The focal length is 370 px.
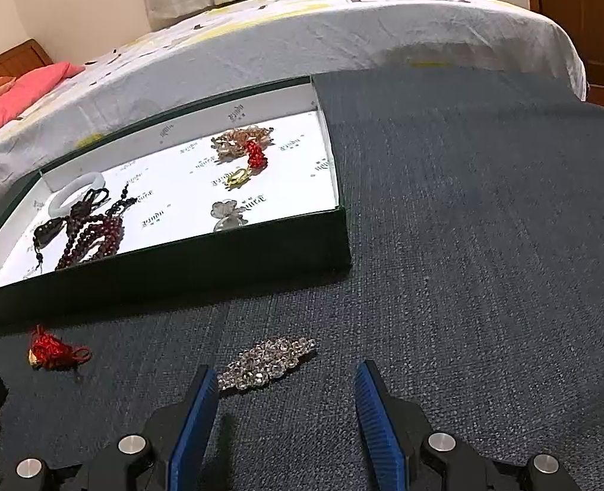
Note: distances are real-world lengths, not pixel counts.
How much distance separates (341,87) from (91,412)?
398mm

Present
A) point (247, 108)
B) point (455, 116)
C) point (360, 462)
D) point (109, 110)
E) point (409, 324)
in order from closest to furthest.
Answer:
1. point (360, 462)
2. point (409, 324)
3. point (455, 116)
4. point (247, 108)
5. point (109, 110)

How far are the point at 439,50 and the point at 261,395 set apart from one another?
0.515m

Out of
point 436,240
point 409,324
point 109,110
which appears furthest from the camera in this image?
point 109,110

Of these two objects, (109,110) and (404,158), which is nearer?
(404,158)

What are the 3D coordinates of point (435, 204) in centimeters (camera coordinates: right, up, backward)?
(7.6, 2.4, -19.7)

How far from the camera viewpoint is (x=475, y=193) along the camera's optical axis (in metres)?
0.197

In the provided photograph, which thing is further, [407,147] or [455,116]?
[455,116]

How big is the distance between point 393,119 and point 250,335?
0.732 feet

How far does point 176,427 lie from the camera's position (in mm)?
79

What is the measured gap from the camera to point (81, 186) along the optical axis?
33.8 cm

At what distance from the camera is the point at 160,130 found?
0.332 m

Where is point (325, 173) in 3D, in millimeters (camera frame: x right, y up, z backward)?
(15, 48, -239)

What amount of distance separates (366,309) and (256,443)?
2.86 inches

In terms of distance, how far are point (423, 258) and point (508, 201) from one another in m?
0.072

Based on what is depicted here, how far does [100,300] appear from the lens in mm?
184

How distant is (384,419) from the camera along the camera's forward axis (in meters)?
0.084

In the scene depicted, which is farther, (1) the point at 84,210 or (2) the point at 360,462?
(1) the point at 84,210

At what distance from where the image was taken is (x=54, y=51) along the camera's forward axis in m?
1.672

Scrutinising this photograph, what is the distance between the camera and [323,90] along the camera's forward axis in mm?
399

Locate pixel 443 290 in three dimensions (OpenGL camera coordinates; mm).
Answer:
(63, -19, -153)

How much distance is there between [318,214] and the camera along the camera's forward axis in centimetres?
15.2

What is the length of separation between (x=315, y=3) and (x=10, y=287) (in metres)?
0.686
